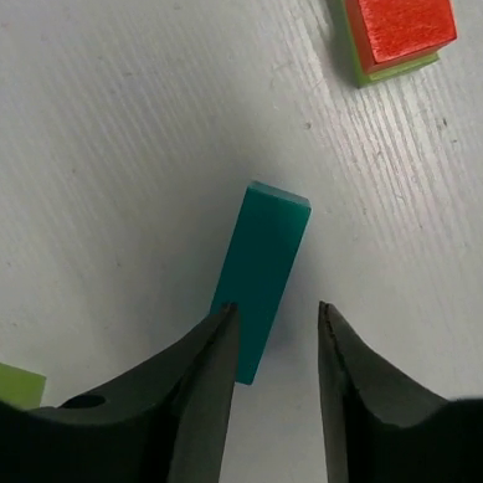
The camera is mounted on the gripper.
Question: Fill the blank with right or left so the sentence is incorrect for the camera view: 'The gripper is not to the ___ of the lime-green bottom block at x=15, y=385.'
Answer: Right.

Question: If paint floods the photo upward from the bottom, does the lime-green bottom block at x=15, y=385 stay clear of it longer than the teal bar at x=275, y=216?
Answer: No.

Question: If a divider is placed between the lime-green bottom block at x=15, y=385 and the teal bar at x=275, y=216, on which side of it in the image does the teal bar at x=275, y=216 end up, left or right?
Answer: Right.

